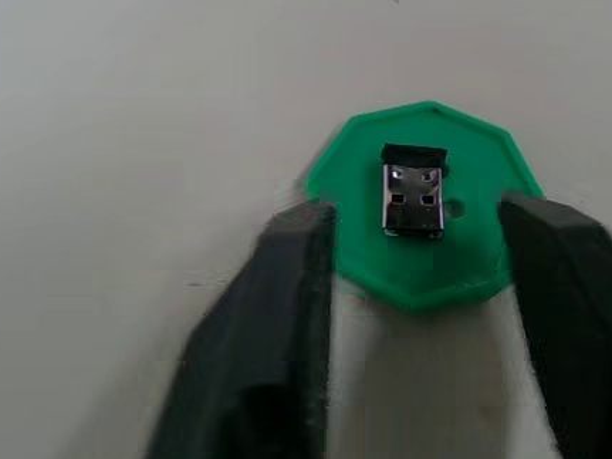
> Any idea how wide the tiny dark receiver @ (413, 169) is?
1.2 cm
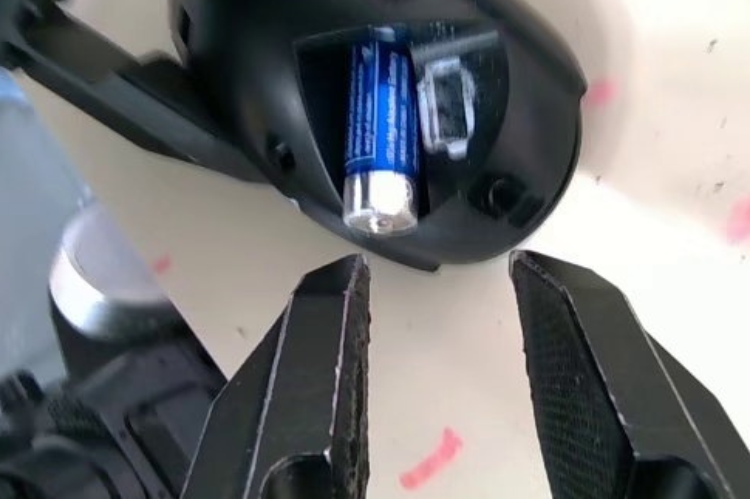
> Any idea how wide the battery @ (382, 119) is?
1.3 cm
